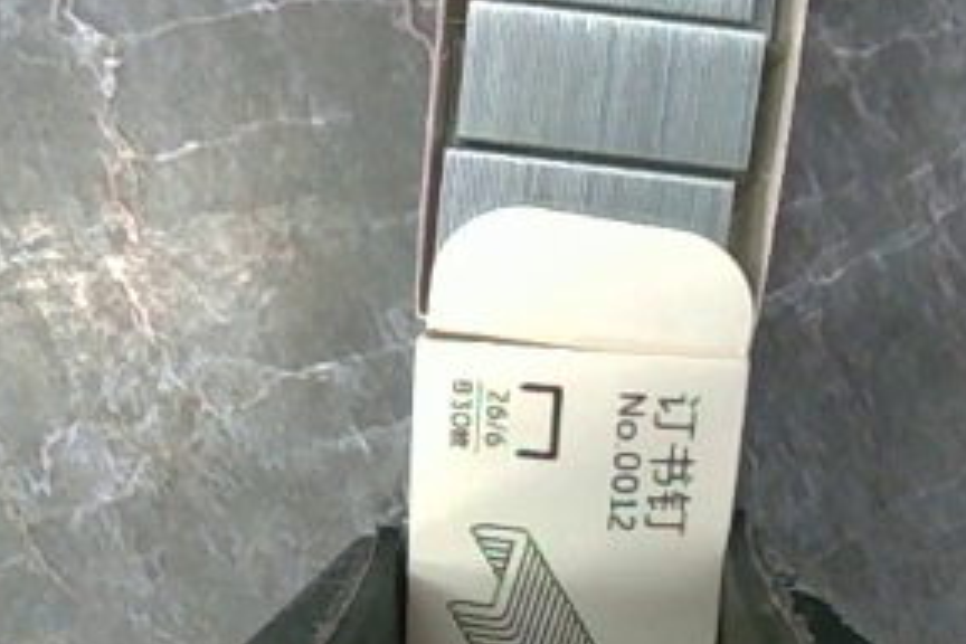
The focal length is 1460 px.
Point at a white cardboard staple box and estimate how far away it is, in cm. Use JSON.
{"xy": [585, 313], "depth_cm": 13.0}
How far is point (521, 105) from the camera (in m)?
0.128
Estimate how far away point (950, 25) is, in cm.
14.0
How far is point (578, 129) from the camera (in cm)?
12.8
